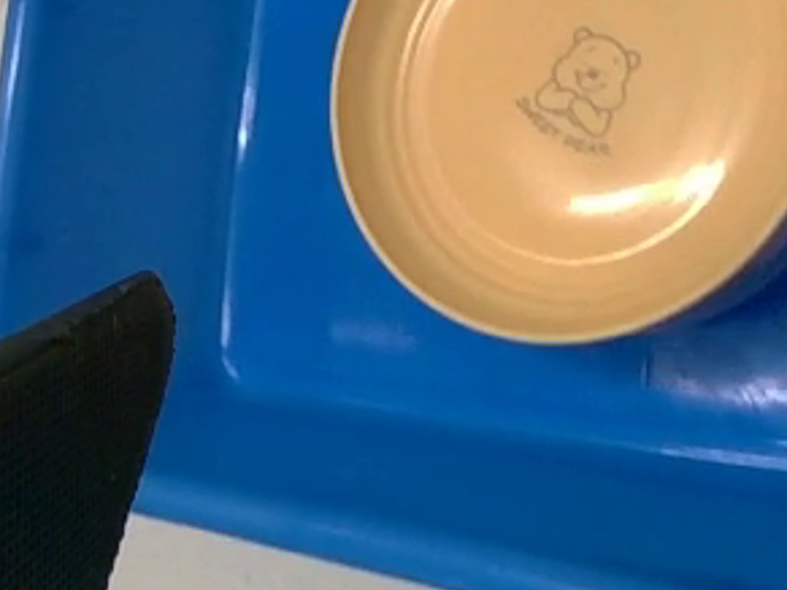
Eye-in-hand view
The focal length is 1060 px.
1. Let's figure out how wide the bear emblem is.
3.0 cm
